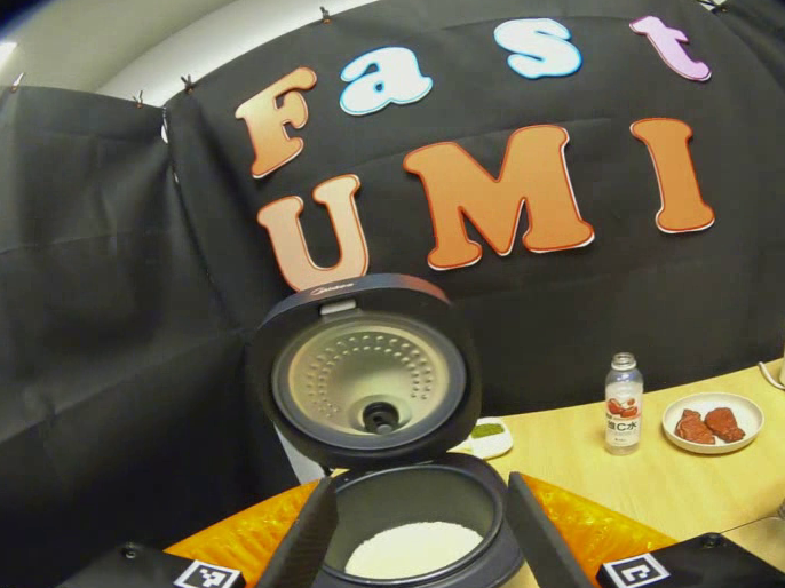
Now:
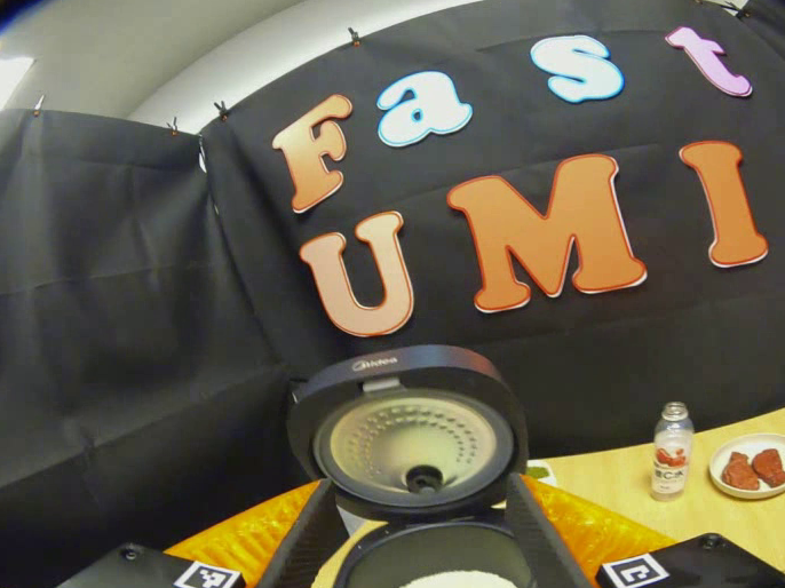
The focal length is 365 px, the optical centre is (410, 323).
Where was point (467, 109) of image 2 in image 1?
[427, 81]
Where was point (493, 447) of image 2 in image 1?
[448, 382]
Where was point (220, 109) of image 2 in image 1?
[186, 82]
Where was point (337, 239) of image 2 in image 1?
[294, 202]
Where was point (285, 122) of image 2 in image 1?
[249, 94]
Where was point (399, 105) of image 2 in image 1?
[363, 77]
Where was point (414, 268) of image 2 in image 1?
[370, 228]
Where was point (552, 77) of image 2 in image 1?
[512, 55]
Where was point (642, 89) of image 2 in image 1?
[598, 69]
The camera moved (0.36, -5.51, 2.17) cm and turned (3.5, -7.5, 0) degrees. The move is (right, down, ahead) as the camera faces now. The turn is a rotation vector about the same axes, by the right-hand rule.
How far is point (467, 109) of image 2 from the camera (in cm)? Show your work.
Match in image 1: (427, 81)
Lens distortion: too large to triangulate
Depth ≈ 71.4 cm
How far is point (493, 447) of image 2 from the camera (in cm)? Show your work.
Match in image 1: (448, 382)
Lens distortion: too large to triangulate
Depth ≈ 36.5 cm
